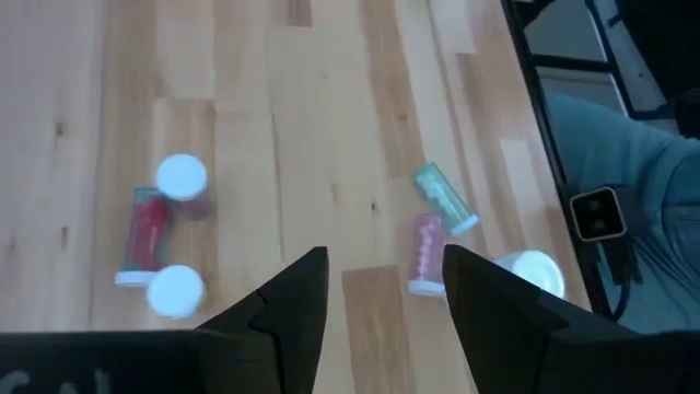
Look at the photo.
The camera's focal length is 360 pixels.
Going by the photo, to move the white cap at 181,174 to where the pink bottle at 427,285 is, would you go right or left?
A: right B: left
A
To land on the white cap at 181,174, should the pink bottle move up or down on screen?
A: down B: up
B
